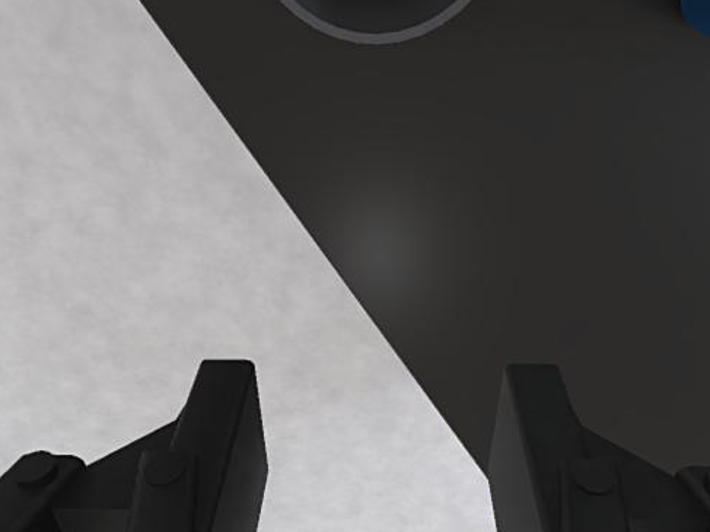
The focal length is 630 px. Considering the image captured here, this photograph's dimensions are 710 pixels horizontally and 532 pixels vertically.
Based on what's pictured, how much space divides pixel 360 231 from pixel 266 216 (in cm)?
98.9

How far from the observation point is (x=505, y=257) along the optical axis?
1.093ft

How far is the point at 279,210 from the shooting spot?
1.287 m

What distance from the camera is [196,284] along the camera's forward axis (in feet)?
4.586

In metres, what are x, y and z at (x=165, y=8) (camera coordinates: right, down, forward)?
(-0.080, -0.108, 0.270)

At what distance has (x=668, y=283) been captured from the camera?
0.339 metres

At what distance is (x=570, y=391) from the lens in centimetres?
38.6

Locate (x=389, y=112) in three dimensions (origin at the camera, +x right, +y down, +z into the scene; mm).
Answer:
(16, -70, 291)

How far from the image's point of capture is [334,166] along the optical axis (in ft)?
1.008

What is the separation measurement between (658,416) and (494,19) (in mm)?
273

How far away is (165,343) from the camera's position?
4.909 feet

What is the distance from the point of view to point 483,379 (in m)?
0.383

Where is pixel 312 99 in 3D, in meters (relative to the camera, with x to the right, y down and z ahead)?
(-0.019, -0.075, 0.289)

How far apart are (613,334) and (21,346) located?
1502 mm

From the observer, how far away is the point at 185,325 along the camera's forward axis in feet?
4.804
